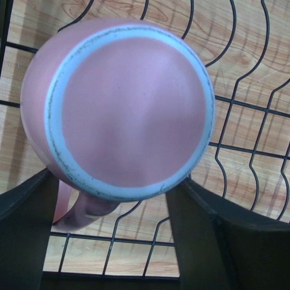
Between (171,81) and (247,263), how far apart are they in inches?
2.16

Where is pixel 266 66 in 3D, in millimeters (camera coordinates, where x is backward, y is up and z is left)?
(-251, 71, -109)

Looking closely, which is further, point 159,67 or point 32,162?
point 32,162

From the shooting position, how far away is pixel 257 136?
26.3 cm

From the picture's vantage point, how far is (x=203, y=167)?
250 millimetres

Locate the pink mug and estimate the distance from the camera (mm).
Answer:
[123,109], 82 mm

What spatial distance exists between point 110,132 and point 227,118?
0.188m

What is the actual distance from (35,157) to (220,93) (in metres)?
0.167

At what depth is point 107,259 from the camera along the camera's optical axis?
0.227 m

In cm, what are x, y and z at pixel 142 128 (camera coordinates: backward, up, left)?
(-8.5, 0.5, 0.1)

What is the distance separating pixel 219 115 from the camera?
9.62 inches

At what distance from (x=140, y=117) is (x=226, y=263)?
48 millimetres

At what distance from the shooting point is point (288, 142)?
0.278 metres

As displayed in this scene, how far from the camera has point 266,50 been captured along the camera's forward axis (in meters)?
0.229

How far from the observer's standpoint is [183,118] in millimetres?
89

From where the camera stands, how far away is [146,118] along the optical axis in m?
0.085

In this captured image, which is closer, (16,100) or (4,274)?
(4,274)

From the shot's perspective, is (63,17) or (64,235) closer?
(63,17)
